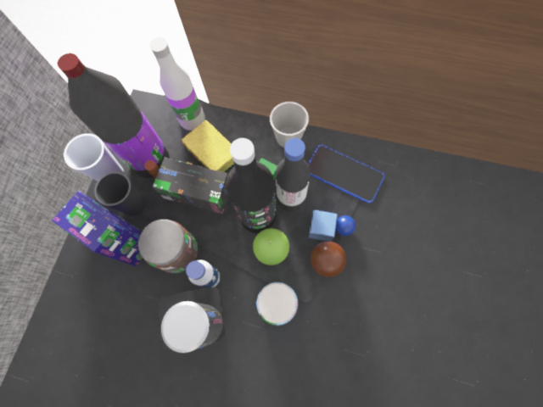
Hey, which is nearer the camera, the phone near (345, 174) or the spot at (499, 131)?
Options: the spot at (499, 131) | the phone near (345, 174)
the phone near (345, 174)

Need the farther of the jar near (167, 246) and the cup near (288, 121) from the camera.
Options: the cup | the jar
the cup

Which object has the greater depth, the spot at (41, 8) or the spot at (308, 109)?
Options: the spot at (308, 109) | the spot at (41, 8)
the spot at (41, 8)

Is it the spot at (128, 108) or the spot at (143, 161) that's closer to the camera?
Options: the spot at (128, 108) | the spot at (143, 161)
the spot at (128, 108)

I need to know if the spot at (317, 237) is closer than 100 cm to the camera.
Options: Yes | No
Yes

